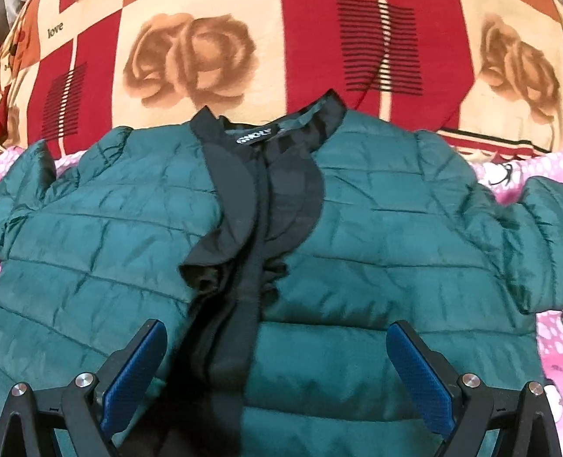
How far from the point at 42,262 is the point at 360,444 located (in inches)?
9.64

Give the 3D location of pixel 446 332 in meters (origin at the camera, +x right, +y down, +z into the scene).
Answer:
(0.099, 0.060, 0.130)

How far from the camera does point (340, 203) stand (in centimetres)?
20.9

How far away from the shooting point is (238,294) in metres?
0.143

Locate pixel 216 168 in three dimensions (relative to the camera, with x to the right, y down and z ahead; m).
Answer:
(-0.058, -0.053, 0.231)

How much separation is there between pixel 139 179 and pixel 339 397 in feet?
0.766

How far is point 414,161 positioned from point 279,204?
14.6cm

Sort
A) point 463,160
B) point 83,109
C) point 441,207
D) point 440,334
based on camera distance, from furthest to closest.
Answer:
1. point 83,109
2. point 463,160
3. point 441,207
4. point 440,334

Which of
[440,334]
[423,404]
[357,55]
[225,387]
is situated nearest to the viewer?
[423,404]

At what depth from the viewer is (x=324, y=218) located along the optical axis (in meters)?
0.196

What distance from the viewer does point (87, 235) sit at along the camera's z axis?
169mm

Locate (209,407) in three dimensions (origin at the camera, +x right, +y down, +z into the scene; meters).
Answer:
(-0.032, 0.081, 0.100)

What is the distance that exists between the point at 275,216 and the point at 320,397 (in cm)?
12.2

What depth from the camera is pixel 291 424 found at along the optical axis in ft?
0.316

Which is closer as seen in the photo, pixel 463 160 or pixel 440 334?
pixel 440 334

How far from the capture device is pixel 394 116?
0.293 m

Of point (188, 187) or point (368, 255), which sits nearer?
point (368, 255)

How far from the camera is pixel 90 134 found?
0.338 meters

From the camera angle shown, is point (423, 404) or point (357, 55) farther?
point (357, 55)

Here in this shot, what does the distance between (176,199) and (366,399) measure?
190 millimetres

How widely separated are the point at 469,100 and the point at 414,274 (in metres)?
0.288

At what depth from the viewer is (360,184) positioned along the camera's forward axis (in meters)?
0.224

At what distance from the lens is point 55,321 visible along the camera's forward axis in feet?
0.398
